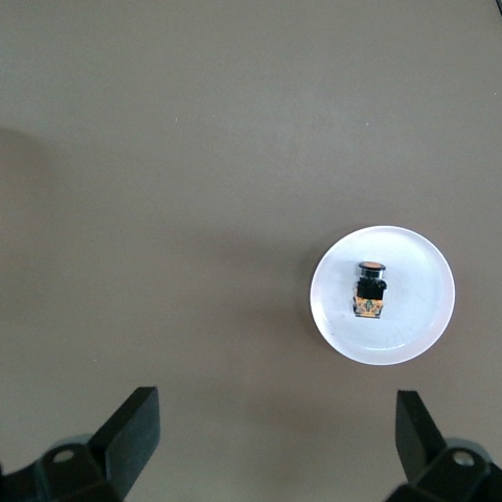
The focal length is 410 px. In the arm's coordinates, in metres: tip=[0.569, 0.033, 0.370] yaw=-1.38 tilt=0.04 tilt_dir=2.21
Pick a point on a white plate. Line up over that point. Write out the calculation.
White plate: pixel (417, 307)
Spot straight below the gripper: (307, 260)
Offset right in the image ≈ 0.145 m
Offset up in the image ≈ -0.064 m
Image right, in the arm's axes = (cos(yaw), sin(yaw)) = (cos(-1.38), sin(-1.38)) = (0.190, -0.982)
Image up, in the arm's axes = (-sin(yaw), cos(yaw)) = (0.982, 0.190)
Move = offset right × image right + offset up × image up = 0.145 × (0.190, -0.982) + (-0.064) × (0.982, 0.190) = (-0.035, -0.155) m
New position = tip + move = (0.569, 0.033) + (-0.035, -0.155) = (0.534, -0.122) m
Length of the move = √((-0.035)² + (-0.155)²) = 0.159 m
Lined up before the move (within 0.02 m)? 0.159 ≥ 0.02, so no
